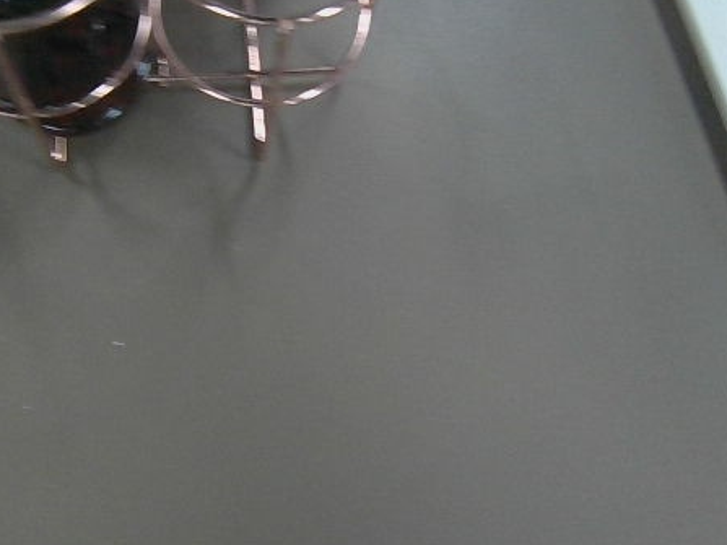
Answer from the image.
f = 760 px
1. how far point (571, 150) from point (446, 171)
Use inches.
2.7
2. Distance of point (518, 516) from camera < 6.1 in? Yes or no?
no
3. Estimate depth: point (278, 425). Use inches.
12.8
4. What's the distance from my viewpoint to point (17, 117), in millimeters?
323
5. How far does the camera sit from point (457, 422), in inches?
13.4
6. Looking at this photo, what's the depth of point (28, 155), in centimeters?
33.6
